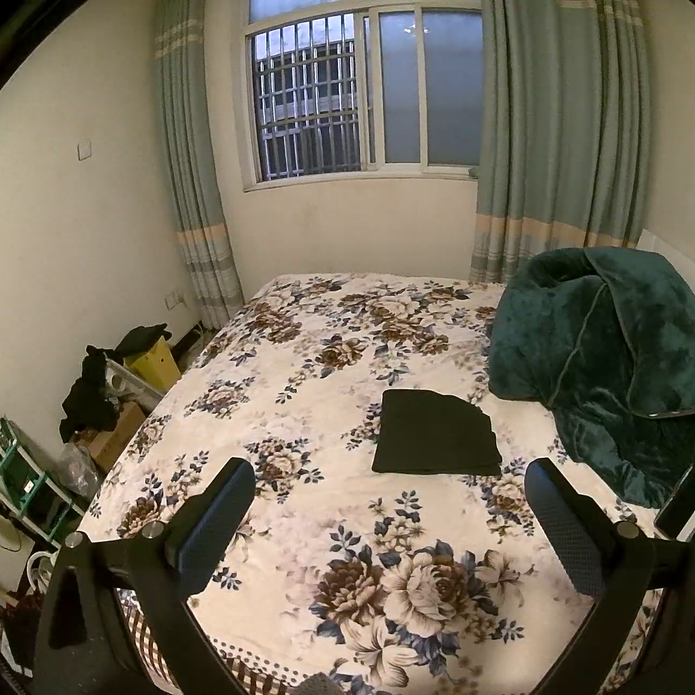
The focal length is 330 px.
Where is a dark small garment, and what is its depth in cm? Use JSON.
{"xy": [429, 430], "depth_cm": 81.4}
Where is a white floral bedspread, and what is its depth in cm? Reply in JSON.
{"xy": [384, 582], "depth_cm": 52.0}
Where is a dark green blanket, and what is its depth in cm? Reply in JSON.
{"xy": [604, 336], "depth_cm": 76.5}
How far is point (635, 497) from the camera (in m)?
0.59
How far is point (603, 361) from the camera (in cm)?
75.6
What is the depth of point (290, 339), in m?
1.13
